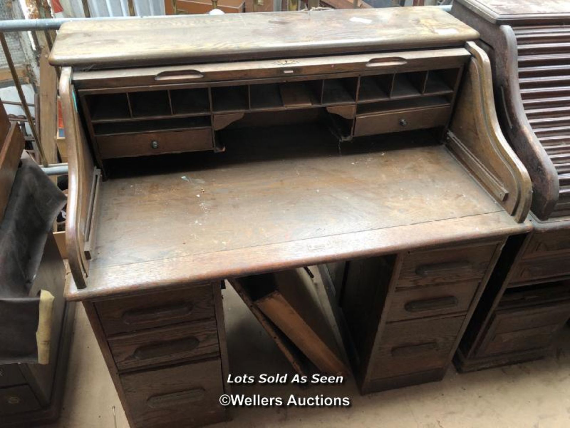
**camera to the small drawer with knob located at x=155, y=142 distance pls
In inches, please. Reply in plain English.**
In this image, the depth of the small drawer with knob located at x=155, y=142 is roughly 78.2in.

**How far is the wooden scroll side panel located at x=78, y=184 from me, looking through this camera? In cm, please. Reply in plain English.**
The wooden scroll side panel located at x=78, y=184 is at a depth of 176.6cm.

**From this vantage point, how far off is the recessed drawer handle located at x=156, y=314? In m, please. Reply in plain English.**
Seen from the camera, the recessed drawer handle located at x=156, y=314 lies at a depth of 1.859m.

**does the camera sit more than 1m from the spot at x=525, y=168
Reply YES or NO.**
YES

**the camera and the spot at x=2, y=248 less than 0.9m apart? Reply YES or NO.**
NO

